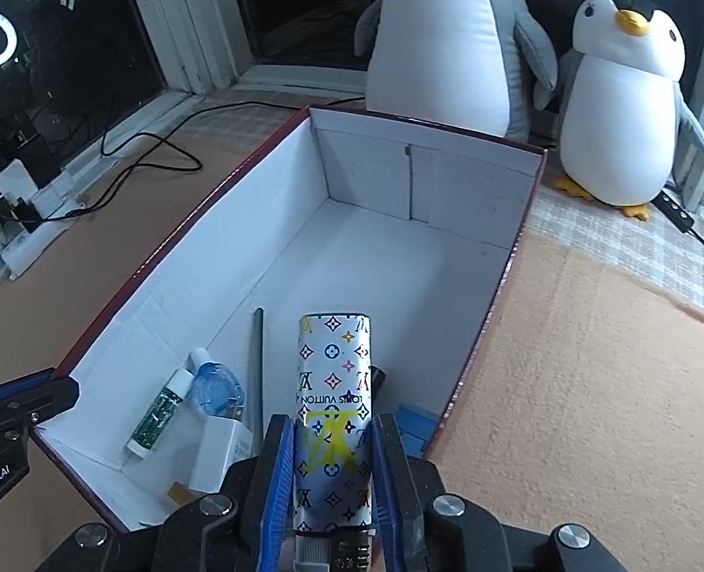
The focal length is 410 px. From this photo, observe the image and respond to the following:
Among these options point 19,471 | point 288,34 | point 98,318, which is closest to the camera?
point 19,471

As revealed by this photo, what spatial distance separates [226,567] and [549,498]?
217 mm

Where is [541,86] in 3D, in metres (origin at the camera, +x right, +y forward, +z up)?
(0.185, 0.340, 0.198)

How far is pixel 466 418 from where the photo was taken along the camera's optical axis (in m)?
0.25

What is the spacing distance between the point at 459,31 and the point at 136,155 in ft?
1.50

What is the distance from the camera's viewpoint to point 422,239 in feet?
1.13

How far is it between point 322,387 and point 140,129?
2.013 feet

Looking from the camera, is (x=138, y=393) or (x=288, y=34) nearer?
(x=138, y=393)

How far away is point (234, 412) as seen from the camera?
0.25 metres

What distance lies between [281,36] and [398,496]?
679 millimetres

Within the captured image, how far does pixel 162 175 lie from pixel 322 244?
0.871 ft

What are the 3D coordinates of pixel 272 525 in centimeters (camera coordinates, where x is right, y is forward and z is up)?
(-1.6, 7.4, -4.9)

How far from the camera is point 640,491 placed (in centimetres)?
19.4

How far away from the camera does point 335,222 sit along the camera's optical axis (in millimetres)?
367

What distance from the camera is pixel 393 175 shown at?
13.14 inches

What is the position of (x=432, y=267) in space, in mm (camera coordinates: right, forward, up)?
(64, 324, 15)

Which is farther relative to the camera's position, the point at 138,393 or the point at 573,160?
the point at 573,160

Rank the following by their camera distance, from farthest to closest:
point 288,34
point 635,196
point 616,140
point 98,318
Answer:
point 288,34 > point 635,196 > point 616,140 > point 98,318

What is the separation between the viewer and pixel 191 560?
0.187ft

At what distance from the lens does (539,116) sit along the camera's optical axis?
393 millimetres

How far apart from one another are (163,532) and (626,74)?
1.327 feet

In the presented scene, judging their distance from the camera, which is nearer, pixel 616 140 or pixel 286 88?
pixel 616 140

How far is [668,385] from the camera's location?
23.5 centimetres
